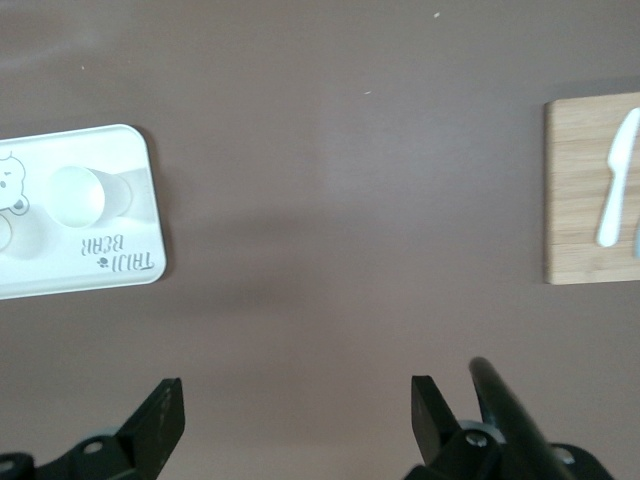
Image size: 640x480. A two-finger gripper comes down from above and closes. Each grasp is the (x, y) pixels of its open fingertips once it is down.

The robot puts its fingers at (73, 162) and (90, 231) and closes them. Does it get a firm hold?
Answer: Yes

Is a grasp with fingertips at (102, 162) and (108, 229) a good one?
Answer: Yes

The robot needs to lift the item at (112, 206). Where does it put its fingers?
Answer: [[85, 161], [93, 231]]

